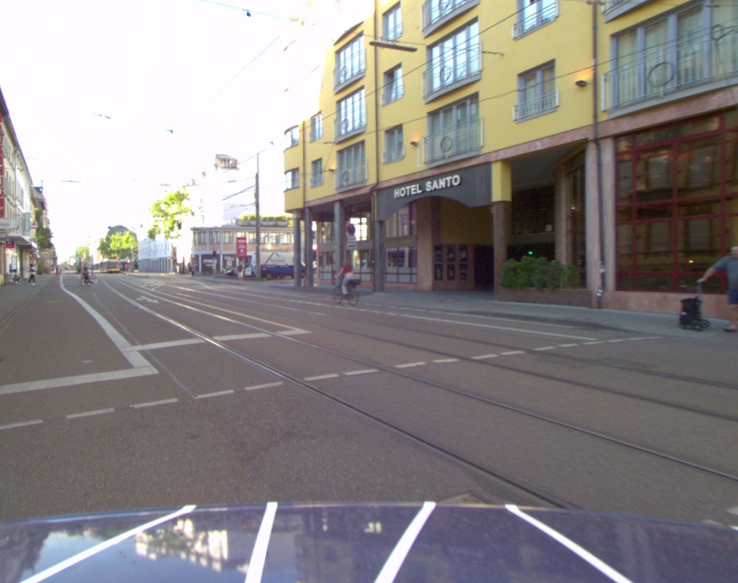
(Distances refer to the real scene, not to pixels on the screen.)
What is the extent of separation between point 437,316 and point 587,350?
5.90 metres

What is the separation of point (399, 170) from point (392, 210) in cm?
185

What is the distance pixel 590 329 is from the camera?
12.4 meters

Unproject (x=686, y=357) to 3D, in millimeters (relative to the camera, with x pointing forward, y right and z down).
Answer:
(9162, 5150, 1079)

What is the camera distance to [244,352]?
8420mm

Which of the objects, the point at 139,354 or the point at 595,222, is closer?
the point at 139,354

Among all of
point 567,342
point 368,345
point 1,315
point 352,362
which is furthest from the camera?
point 1,315

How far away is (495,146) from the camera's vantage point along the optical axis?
17197 millimetres

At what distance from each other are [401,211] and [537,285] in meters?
11.1

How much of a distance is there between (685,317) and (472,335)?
14.4 ft

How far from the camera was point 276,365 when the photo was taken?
7427mm

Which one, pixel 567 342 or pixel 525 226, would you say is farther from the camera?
pixel 525 226

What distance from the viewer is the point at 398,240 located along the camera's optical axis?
2611 centimetres

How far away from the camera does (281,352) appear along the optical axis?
27.9 feet

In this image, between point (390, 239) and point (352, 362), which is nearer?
point (352, 362)

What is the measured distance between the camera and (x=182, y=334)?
34.2 ft

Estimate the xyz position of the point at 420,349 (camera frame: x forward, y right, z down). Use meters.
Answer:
(9.14, 0.87, 1.08)

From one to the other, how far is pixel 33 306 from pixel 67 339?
1037cm

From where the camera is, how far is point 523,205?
27292mm

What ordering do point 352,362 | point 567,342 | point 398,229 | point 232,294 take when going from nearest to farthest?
point 352,362 < point 567,342 < point 232,294 < point 398,229

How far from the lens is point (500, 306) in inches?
659

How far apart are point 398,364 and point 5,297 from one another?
74.4ft

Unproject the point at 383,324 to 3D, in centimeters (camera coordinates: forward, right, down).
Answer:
(1262, 27, 85)
